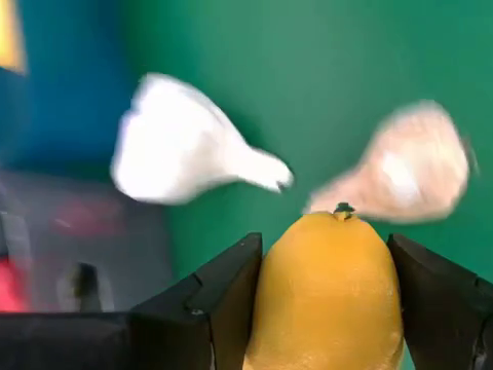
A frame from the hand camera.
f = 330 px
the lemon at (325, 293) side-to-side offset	Left 4 mm
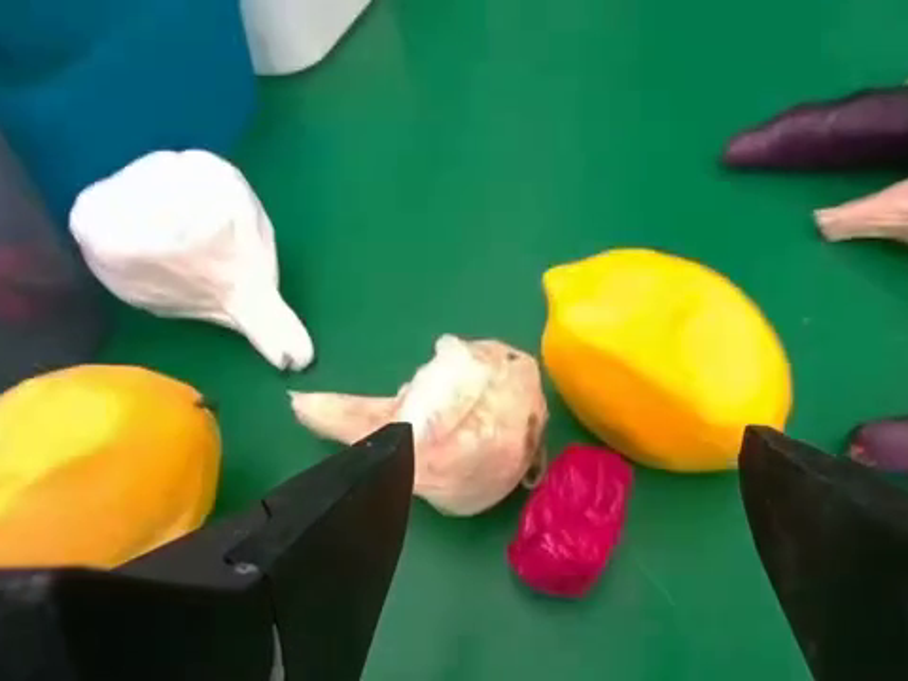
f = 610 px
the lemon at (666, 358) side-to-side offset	Right 23 mm
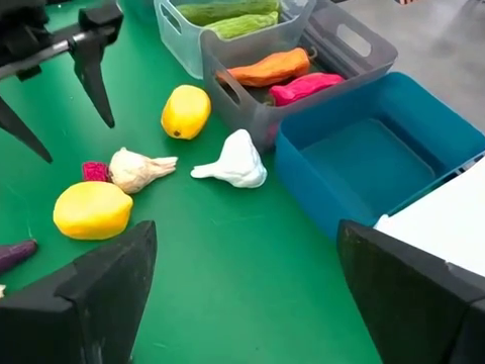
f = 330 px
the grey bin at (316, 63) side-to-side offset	Right 134 mm
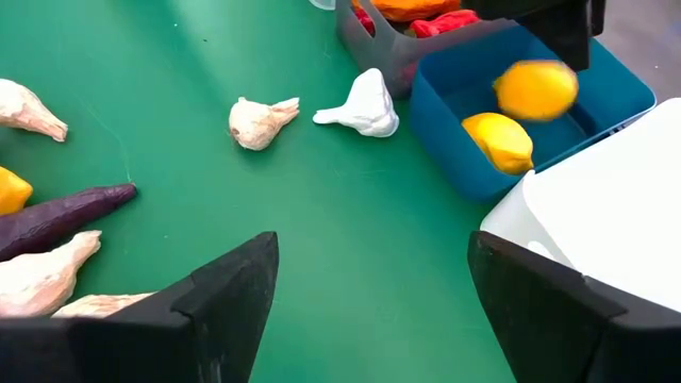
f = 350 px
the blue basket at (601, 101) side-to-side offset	Right 246 mm
